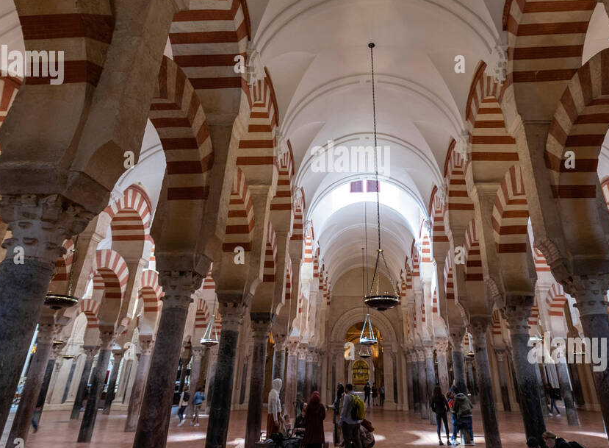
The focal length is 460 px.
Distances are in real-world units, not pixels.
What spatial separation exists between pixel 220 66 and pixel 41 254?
3537 mm

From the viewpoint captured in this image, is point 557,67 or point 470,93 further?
point 470,93

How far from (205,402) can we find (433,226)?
11.2 metres

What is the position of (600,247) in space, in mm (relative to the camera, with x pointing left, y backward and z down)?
(-2735, -3983, 217)

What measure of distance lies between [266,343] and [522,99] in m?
5.58

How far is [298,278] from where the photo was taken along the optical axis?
39.0 feet

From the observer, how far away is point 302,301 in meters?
14.5

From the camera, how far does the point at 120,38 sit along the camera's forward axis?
3.05 metres

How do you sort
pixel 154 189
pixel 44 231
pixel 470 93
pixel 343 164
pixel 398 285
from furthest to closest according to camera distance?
pixel 398 285, pixel 343 164, pixel 154 189, pixel 470 93, pixel 44 231

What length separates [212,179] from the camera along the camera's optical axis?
16.3ft

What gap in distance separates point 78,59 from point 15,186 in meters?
0.88

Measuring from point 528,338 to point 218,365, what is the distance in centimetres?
418

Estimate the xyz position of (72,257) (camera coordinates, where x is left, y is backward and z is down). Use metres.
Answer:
(4.01, -8.52, 0.56)

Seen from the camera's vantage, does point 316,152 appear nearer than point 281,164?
No

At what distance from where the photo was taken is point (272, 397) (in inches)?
265

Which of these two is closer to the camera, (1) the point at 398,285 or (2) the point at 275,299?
(2) the point at 275,299

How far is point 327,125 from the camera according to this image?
33.1 feet

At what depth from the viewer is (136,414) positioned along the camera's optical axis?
35.6 ft

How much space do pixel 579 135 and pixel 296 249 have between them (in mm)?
7714

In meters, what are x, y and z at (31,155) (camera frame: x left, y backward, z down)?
(1.49, -2.68, -0.39)

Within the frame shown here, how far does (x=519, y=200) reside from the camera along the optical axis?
623 cm

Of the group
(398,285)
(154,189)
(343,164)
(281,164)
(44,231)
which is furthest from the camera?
(398,285)

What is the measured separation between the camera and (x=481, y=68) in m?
6.71
